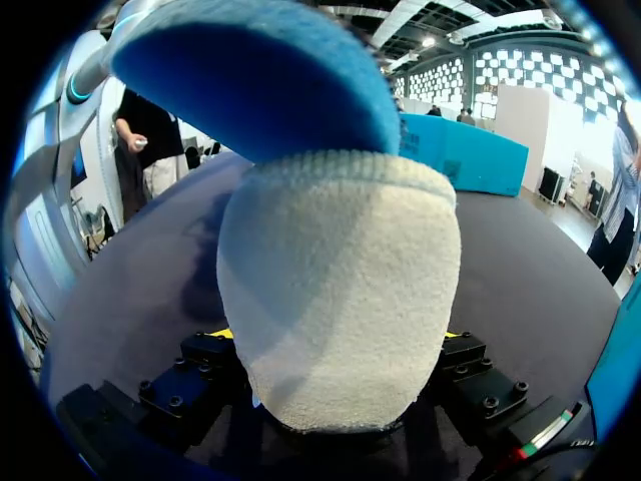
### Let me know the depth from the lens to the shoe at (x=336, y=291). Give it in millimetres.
48mm.

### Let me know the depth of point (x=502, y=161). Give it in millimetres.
333mm.

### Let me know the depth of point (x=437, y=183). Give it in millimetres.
48mm.

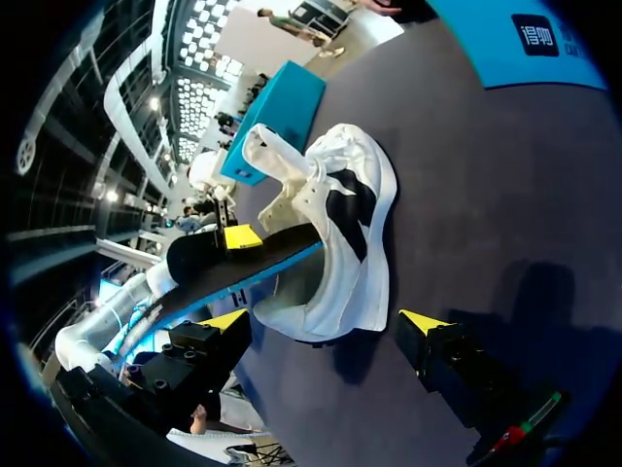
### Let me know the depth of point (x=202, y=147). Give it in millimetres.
5854mm.

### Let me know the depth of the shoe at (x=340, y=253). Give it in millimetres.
173mm.

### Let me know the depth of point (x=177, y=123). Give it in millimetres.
5187mm.

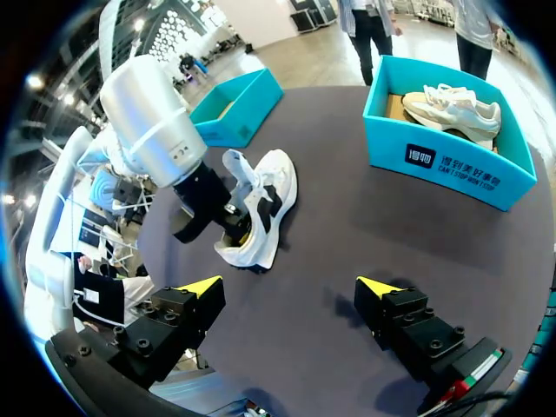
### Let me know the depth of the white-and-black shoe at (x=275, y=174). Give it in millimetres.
390mm.

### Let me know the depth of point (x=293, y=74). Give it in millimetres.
2292mm.

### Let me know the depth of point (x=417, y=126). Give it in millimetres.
205mm.

